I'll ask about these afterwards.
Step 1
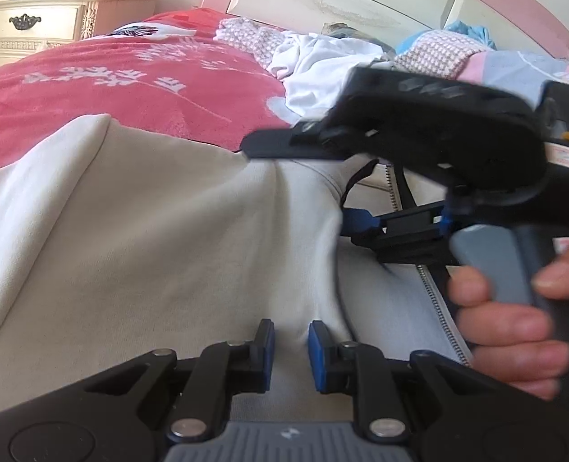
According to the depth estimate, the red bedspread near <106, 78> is 30.6cm from the camera.
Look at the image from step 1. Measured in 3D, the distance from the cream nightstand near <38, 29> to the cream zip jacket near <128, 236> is 100.5cm.
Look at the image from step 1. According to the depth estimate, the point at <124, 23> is 80.2cm from the camera.
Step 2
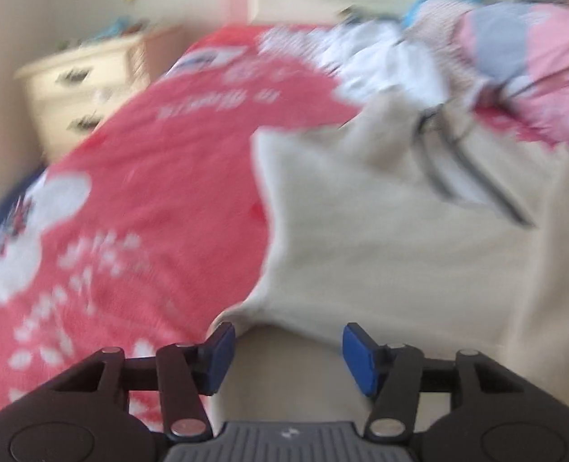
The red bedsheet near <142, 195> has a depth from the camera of 31.0cm.
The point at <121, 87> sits 91.4cm from the camera.
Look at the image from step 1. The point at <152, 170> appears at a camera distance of 17.1cm.
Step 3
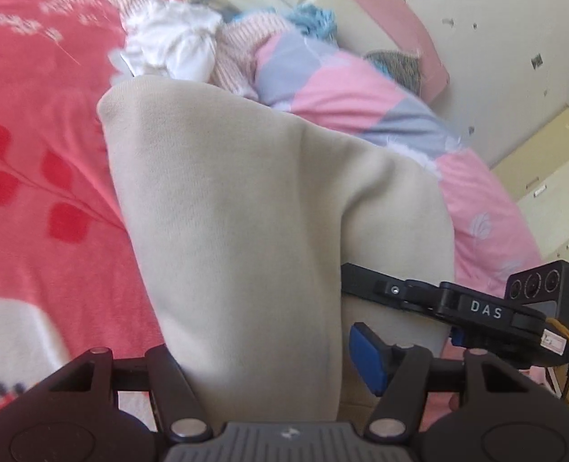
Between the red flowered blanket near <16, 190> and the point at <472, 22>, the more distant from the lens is the point at <472, 22>.
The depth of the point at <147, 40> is 53.7cm.
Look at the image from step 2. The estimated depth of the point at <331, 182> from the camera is 29.7cm.
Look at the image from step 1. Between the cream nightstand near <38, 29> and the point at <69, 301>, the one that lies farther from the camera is the cream nightstand near <38, 29>.
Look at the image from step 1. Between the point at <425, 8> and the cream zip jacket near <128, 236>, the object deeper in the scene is the point at <425, 8>.
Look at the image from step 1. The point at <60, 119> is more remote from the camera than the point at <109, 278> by 9.2cm.
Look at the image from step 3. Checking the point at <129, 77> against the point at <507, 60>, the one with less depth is the point at <129, 77>.
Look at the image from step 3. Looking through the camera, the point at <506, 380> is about 7.1cm away.
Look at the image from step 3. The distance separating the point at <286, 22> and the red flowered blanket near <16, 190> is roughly 68.0cm.
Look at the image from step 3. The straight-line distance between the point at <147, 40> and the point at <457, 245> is 66.8cm.
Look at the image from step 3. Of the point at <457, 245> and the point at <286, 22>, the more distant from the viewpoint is the point at <286, 22>.
